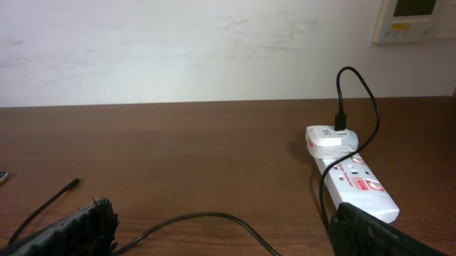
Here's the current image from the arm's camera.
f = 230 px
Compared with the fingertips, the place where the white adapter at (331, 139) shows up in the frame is higher.
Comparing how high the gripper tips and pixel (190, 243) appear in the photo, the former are higher.
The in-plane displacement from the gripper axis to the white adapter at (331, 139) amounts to 0.156 m to the right and 0.087 m down.
